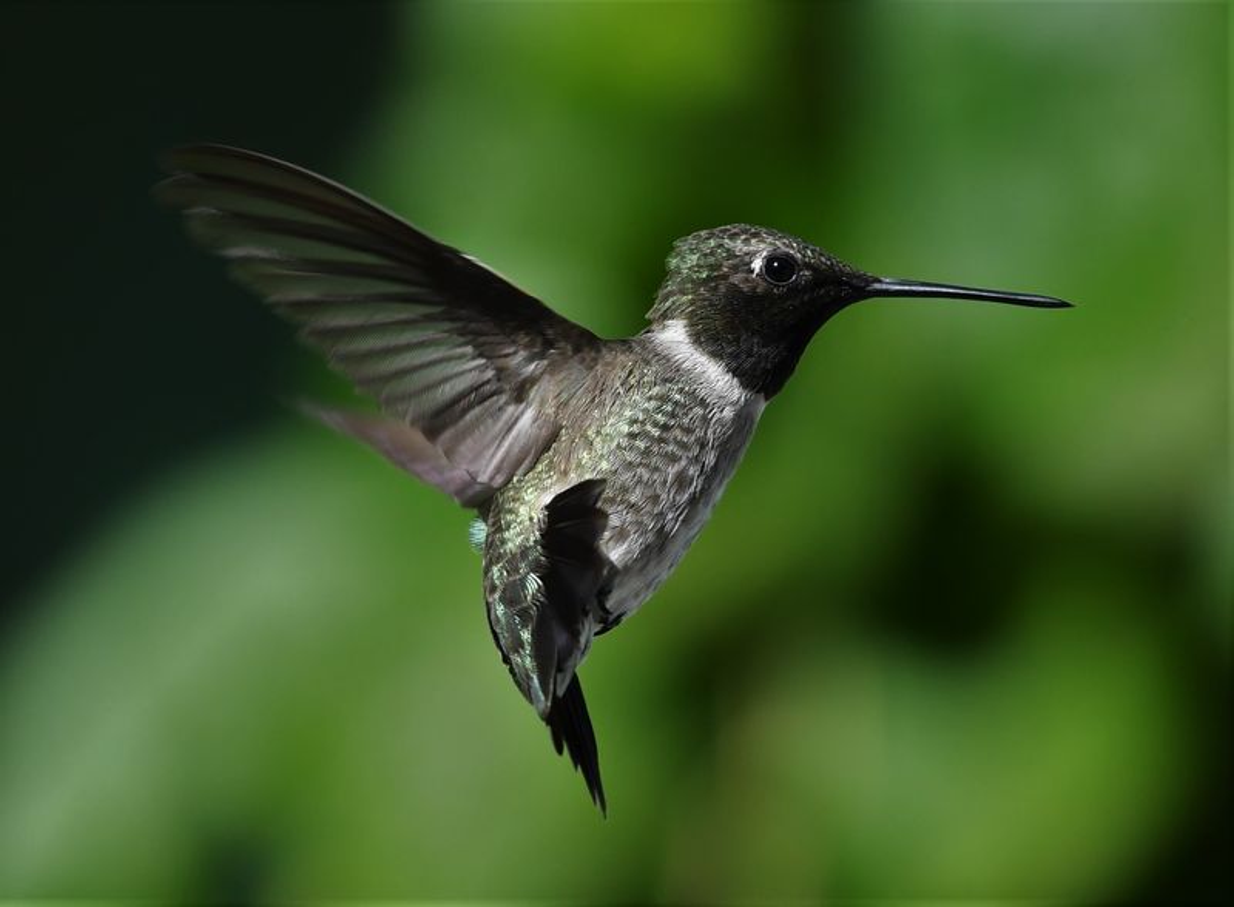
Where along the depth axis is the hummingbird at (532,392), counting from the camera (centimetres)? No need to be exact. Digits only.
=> 24
